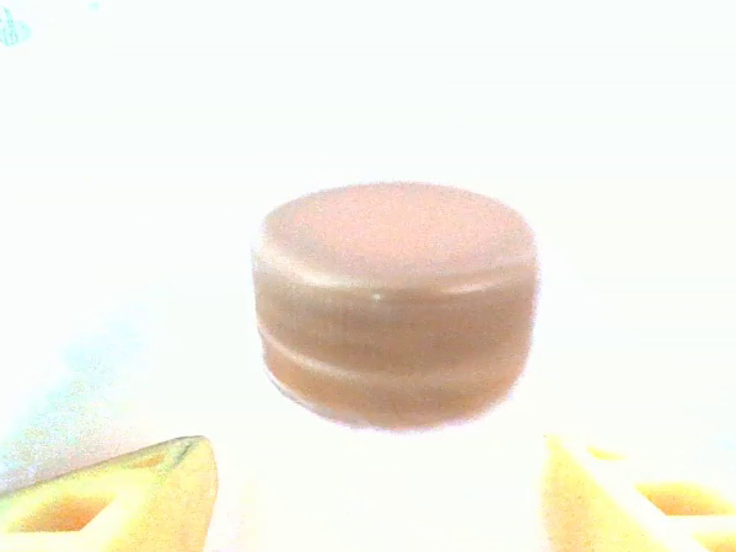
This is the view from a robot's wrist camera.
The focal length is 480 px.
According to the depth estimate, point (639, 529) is 5.9 cm from the camera.
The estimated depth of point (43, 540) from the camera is 5.9 cm.
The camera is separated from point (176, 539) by 7.5 cm.
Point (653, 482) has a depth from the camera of 7.2 cm.
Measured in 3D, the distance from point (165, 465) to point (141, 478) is 0.5 cm.
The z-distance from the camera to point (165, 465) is 7.8 cm.
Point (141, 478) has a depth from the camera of 7.3 cm.
